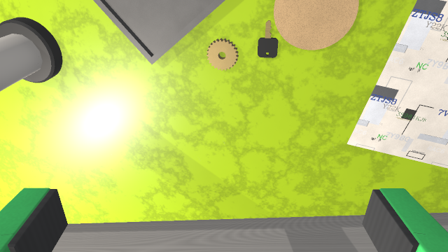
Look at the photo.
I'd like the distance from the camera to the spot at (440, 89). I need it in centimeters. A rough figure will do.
35 cm
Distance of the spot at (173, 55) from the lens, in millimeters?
395 mm
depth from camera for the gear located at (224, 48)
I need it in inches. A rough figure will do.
14 in
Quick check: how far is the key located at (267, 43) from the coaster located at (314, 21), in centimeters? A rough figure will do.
6 cm
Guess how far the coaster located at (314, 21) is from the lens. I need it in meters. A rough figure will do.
0.33 m
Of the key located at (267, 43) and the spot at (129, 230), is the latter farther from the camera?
yes
